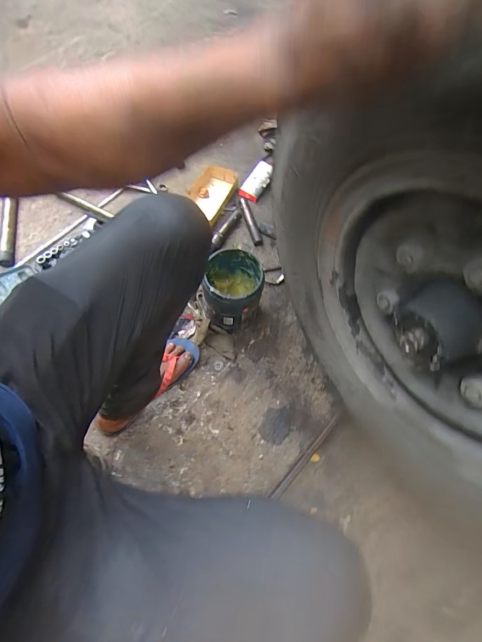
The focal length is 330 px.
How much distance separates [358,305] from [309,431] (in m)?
0.331

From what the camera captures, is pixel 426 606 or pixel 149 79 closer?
pixel 149 79

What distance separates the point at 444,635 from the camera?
63.1cm

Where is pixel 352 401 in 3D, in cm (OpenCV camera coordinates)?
(20.6, 14.9, 61.9)

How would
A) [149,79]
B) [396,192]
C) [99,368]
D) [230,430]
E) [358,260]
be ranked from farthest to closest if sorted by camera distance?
[230,430]
[358,260]
[99,368]
[396,192]
[149,79]

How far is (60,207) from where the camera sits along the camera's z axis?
91.0 cm

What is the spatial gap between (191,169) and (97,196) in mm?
274

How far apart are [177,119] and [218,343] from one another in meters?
0.625

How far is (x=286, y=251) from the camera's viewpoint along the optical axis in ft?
1.926

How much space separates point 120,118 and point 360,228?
1.102ft

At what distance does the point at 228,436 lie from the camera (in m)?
0.734

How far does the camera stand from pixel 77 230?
86.8 cm

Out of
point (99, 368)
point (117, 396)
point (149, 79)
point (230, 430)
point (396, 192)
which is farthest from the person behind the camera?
point (230, 430)

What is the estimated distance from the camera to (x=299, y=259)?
0.571 m

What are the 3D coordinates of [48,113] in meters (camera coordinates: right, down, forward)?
(-0.135, -0.146, 0.235)

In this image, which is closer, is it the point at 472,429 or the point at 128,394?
the point at 472,429

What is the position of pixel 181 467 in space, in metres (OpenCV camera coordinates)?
(-0.125, 0.309, 0.704)

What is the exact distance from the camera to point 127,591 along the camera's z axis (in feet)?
0.985

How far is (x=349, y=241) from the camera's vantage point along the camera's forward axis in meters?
0.483

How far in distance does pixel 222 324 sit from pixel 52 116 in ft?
1.921

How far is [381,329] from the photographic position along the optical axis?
0.540m

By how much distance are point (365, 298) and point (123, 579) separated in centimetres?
47.1
